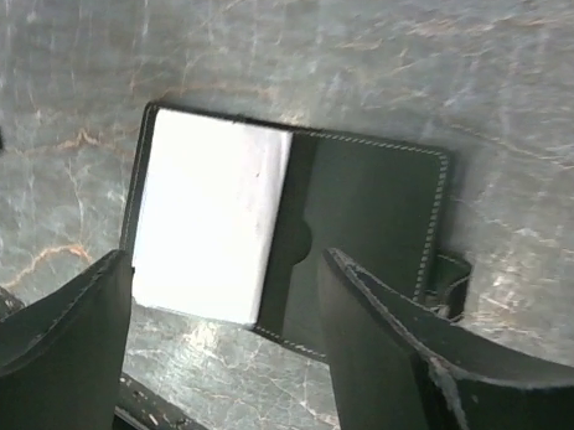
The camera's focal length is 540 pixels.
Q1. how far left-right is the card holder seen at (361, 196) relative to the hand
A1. Right 59 mm.

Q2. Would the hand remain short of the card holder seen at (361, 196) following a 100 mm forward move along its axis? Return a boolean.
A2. False

